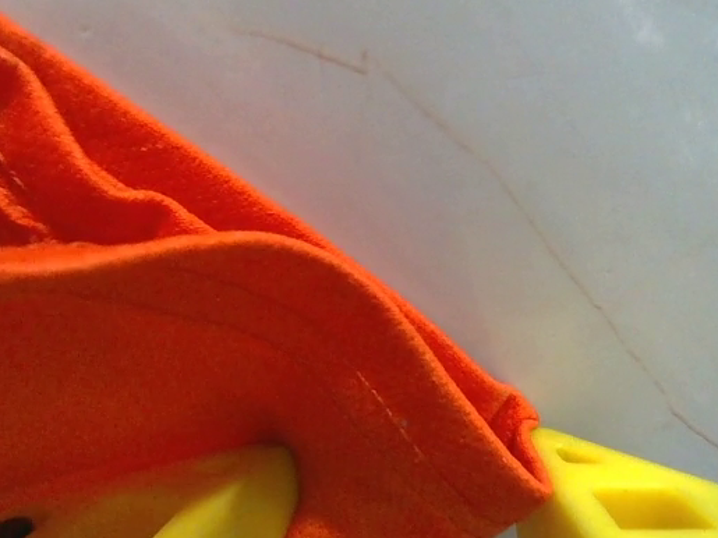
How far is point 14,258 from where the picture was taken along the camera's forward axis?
0.211 ft

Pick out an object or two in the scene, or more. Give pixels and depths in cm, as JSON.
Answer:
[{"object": "bunched orange hem", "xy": [391, 396], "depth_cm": 7.1}]

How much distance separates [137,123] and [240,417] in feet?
0.134

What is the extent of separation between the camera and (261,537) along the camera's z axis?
0.077 m

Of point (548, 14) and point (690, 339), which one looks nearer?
point (548, 14)

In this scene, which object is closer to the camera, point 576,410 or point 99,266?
point 99,266

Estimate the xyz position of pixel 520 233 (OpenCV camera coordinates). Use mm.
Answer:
(22, -5, 74)

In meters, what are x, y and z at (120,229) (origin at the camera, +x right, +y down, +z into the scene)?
(-0.028, -0.005, 0.065)

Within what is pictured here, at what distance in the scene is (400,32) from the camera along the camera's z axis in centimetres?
6.3

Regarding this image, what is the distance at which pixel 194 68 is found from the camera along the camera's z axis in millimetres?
64

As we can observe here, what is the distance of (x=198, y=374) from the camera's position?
73 millimetres

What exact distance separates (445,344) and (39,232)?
0.053m

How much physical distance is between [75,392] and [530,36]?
7.2 centimetres

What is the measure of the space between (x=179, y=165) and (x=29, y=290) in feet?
0.074

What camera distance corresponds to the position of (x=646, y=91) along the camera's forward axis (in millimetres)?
67

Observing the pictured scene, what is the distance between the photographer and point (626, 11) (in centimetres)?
6.3

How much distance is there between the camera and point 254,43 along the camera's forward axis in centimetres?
6.3
